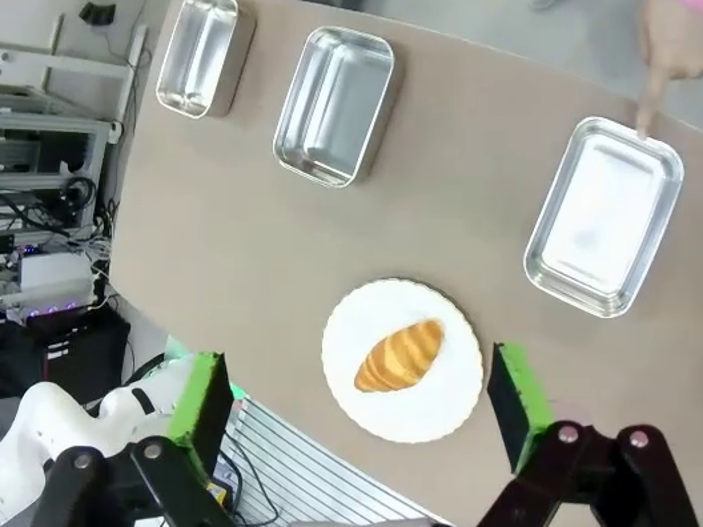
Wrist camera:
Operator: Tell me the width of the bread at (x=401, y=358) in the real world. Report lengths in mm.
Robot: 68 millimetres
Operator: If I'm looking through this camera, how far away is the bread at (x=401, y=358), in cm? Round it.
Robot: 56 centimetres
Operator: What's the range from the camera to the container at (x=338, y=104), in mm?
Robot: 616 millimetres
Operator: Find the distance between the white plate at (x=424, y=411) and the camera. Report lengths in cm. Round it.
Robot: 58 centimetres
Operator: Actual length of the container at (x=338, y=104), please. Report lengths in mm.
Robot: 193 millimetres
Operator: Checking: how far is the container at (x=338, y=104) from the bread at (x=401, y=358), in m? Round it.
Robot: 0.33 metres
